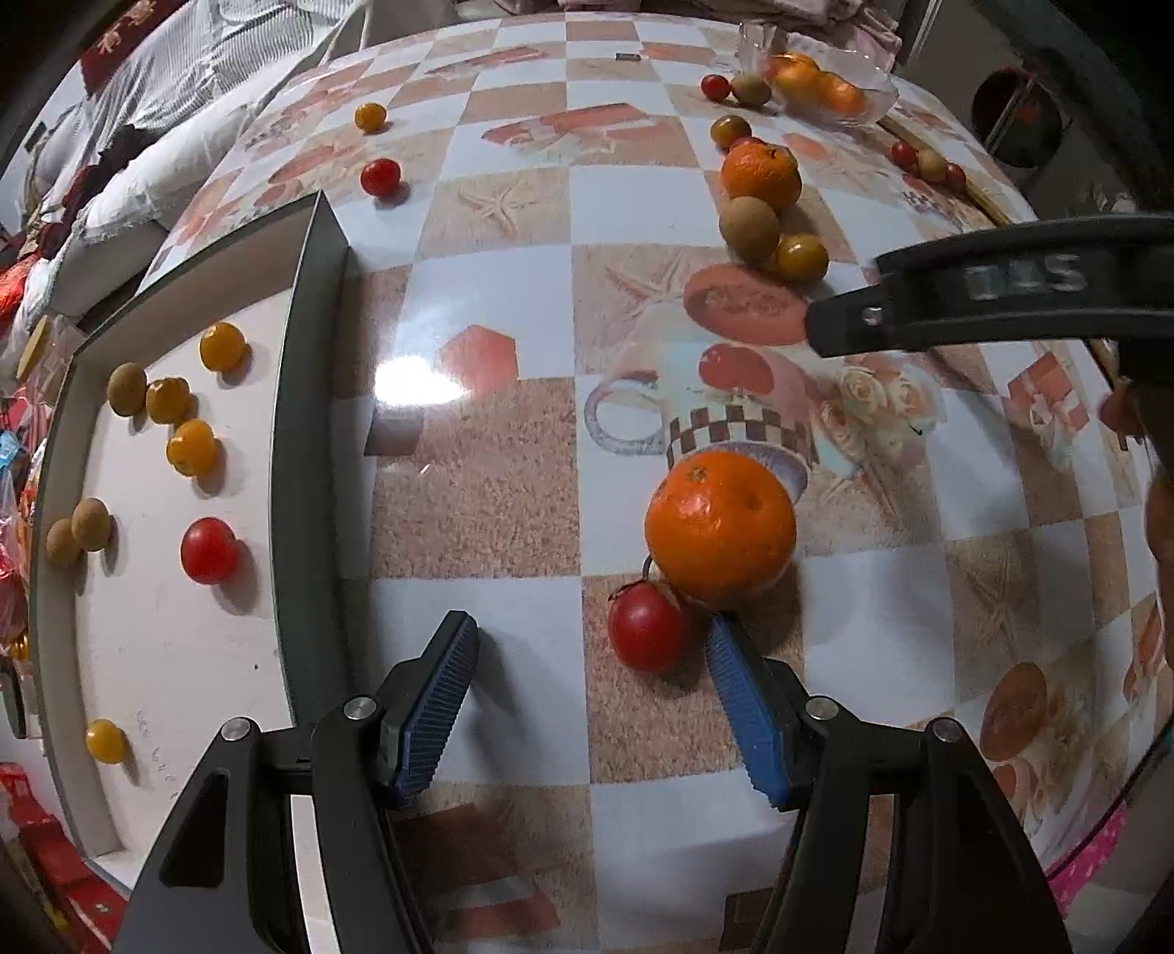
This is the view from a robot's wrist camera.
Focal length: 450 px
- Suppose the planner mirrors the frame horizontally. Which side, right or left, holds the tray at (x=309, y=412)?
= right
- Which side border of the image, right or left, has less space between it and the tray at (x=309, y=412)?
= left
